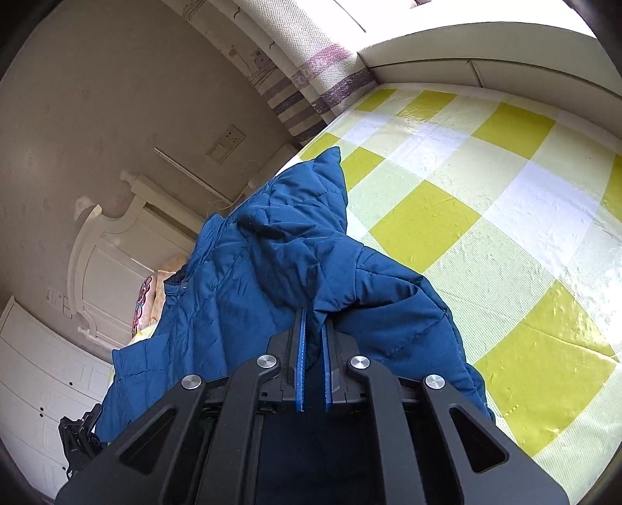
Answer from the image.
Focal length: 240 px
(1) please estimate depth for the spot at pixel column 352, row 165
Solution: Its depth is about 229 mm.
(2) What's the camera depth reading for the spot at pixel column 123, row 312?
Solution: The depth is 1227 mm.
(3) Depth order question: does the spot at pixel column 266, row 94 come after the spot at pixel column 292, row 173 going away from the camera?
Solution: yes
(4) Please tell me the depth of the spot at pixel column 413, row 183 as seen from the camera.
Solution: 158 mm, roughly.
